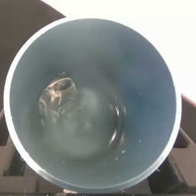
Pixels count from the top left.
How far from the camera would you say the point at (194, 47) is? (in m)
0.497 m

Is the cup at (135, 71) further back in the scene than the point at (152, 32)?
no

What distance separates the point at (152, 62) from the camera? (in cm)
9.2 cm

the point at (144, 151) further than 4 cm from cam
yes

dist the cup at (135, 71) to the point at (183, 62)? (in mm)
405 mm

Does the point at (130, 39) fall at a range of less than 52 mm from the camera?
no

